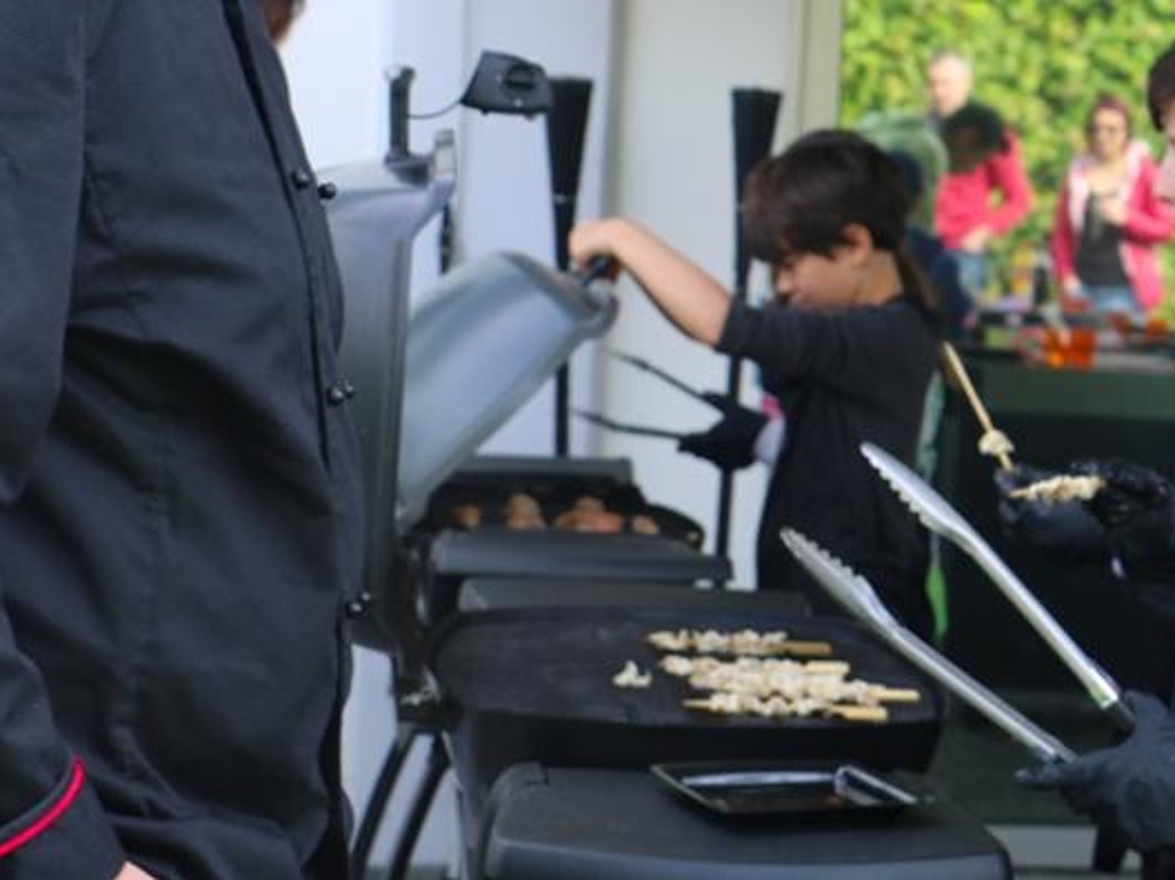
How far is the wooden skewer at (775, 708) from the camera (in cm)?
269.9
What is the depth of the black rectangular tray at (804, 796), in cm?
242.8
